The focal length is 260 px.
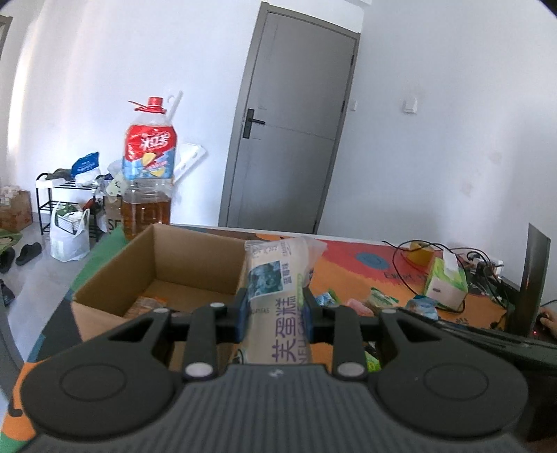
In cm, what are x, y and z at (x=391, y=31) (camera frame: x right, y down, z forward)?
(83.0, -143.6, 129.1)

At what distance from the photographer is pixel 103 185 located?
4.832 ft

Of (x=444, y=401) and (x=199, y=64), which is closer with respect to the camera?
(x=444, y=401)

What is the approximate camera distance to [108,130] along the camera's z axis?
1.605 meters

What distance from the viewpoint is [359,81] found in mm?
1740

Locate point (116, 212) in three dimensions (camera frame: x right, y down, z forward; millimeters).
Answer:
(-1103, -139, 1551)

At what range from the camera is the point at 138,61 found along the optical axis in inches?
56.85

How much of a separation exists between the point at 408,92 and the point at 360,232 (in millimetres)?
979

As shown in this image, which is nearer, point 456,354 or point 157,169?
point 456,354

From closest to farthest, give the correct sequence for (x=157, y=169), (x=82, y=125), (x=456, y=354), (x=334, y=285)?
(x=456, y=354) < (x=157, y=169) < (x=334, y=285) < (x=82, y=125)

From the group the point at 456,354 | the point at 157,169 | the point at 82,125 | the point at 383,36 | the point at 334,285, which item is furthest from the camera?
the point at 82,125

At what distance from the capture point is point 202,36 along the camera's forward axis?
148.1 centimetres

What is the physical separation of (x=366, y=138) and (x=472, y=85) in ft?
3.064

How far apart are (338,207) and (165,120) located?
5.654 feet

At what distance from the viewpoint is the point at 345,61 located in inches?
70.24

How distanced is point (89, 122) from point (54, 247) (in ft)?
3.305

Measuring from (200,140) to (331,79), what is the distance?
3.861 feet

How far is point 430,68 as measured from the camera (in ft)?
3.341

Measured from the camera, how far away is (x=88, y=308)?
17.7 cm

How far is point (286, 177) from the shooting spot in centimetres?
210.7

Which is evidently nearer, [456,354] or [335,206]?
[456,354]

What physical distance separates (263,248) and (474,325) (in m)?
0.549

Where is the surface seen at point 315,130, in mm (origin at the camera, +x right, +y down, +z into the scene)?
(328, -830, 1989)
